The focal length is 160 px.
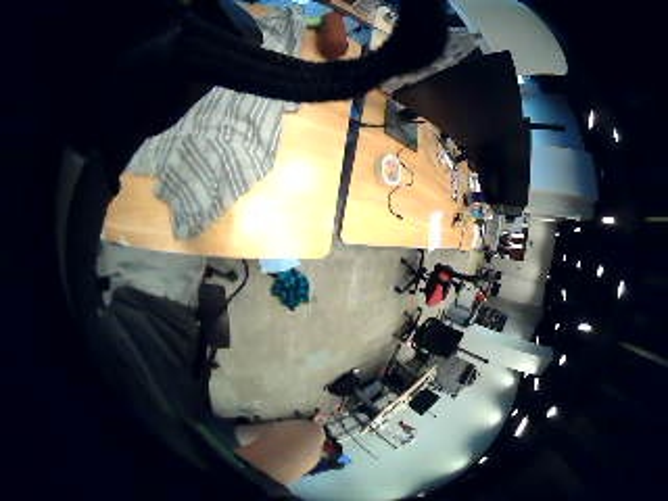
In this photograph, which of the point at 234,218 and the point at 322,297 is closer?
the point at 234,218

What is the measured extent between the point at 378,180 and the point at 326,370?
2.256 m

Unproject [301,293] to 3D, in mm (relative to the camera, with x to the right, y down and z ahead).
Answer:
(-294, 538, 1258)

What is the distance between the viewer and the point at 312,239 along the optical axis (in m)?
0.393

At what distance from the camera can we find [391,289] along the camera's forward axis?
2046mm

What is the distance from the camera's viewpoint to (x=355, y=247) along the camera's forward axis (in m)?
1.709

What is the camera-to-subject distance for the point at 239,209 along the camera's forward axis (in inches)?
11.89

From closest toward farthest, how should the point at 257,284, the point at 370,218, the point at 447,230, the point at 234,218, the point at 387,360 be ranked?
the point at 234,218, the point at 370,218, the point at 447,230, the point at 257,284, the point at 387,360

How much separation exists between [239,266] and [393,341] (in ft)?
8.249

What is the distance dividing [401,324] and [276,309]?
6.626 ft

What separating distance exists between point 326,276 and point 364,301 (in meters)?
0.642

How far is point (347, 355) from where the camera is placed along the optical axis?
1744 mm

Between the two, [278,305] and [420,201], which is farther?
[278,305]

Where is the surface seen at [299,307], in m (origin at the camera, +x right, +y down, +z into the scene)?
(-0.359, 0.760, 1.416)

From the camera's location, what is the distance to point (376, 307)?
1.929 metres

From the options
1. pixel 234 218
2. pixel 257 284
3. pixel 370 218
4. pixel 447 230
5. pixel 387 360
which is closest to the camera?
pixel 234 218

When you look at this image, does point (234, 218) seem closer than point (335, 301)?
Yes

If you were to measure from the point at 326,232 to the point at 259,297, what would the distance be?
1.199 metres

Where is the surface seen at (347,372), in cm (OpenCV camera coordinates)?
(14.4, 203.4, 177.1)

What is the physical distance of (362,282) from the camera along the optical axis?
5.829 feet

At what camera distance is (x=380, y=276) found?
1.928 metres

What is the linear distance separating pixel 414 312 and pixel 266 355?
7.650 feet

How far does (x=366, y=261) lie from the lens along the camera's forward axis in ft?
5.890
